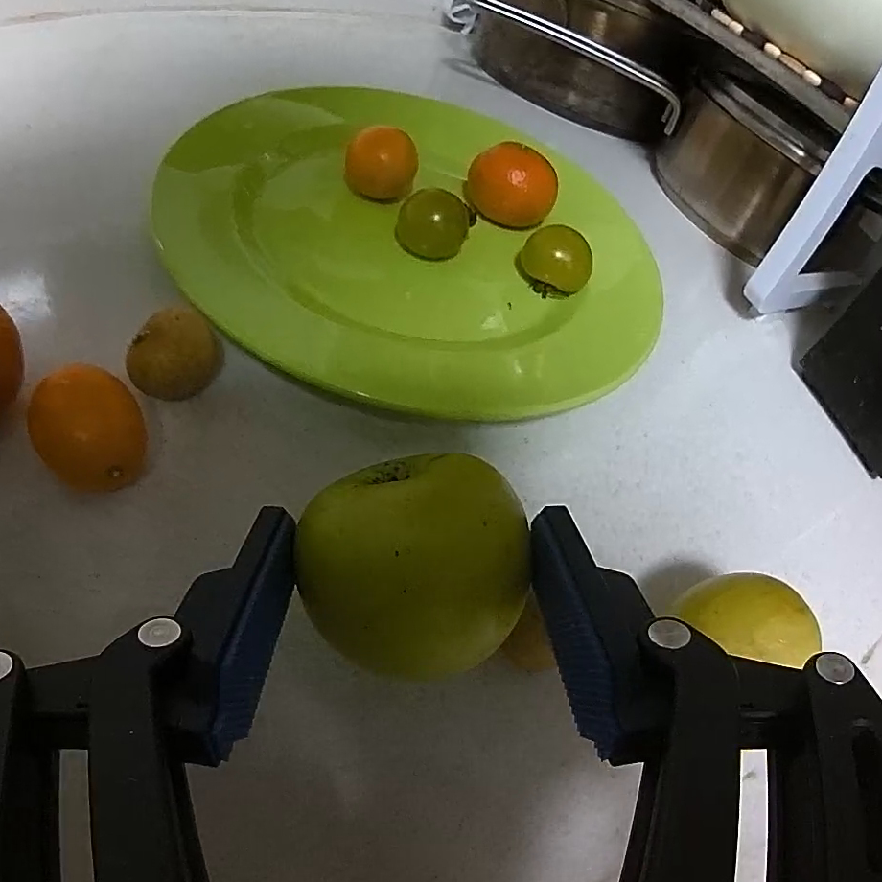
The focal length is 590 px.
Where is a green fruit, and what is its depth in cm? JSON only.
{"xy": [412, 555], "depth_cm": 10.1}
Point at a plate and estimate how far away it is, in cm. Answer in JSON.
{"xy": [295, 266], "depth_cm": 21.6}
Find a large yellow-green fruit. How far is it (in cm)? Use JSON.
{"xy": [753, 615], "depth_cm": 11.8}
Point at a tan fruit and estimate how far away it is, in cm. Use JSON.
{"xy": [173, 356], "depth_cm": 15.7}
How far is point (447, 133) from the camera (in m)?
0.307
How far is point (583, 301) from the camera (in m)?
0.236
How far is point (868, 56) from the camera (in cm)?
19.9
